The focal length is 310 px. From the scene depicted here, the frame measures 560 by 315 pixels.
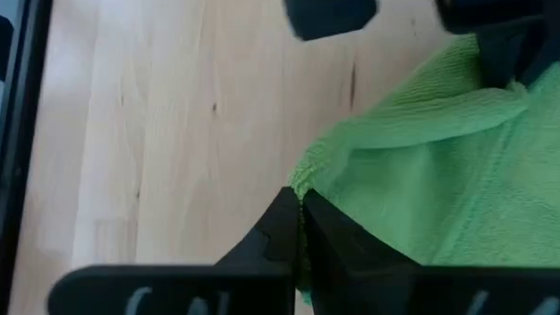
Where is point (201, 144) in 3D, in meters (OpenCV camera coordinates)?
(-0.052, -0.008, 0.200)

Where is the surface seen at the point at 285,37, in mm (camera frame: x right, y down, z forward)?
(4, -80, 200)

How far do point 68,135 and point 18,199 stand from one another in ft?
0.196

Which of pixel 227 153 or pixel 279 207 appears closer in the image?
pixel 279 207

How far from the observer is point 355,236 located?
0.229 ft

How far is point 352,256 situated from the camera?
6.2cm

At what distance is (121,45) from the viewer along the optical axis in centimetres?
22.6

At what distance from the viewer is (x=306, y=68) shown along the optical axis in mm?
194

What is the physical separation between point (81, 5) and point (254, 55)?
16.1cm

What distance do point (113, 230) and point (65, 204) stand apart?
4.5 cm

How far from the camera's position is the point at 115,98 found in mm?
219

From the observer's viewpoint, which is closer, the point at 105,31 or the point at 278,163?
the point at 278,163

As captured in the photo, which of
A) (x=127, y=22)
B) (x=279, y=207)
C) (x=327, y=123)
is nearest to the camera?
(x=279, y=207)

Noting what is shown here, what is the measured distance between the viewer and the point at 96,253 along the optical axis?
0.664 feet

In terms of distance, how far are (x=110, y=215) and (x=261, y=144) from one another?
0.116 metres

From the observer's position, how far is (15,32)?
0.242 meters

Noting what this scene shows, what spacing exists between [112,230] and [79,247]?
28 millimetres

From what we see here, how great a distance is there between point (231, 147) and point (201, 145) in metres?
0.021

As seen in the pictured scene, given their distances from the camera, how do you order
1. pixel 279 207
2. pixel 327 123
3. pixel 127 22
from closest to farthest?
pixel 279 207, pixel 327 123, pixel 127 22

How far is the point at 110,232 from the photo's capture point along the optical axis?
20.3 cm

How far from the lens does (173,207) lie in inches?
7.75

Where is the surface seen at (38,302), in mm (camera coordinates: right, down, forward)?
(-167, 100, 205)

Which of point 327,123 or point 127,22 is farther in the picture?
point 127,22
